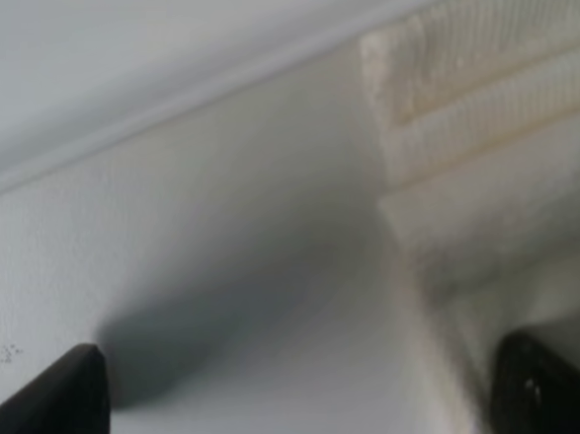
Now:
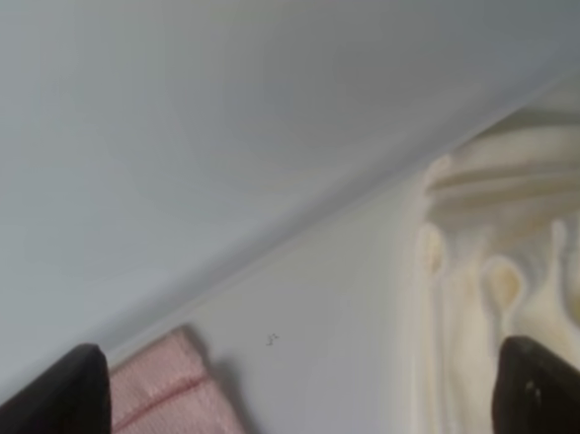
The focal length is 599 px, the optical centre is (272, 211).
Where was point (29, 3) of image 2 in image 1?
out of view
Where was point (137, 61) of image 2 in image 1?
out of view
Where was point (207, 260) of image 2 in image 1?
out of view
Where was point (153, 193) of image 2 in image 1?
out of view
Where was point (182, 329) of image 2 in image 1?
out of view
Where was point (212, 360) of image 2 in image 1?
out of view
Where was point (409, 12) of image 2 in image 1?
out of view
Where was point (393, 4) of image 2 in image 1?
out of view
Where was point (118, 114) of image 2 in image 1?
out of view
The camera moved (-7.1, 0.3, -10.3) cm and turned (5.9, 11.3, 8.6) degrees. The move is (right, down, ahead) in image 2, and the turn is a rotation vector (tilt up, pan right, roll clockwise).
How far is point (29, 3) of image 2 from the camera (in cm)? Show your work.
In image 1: out of view, so can't triangulate
Estimated depth ≈ 16.8 cm
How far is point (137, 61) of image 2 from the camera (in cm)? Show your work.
In image 1: out of view, so can't triangulate
Estimated depth ≈ 17.8 cm
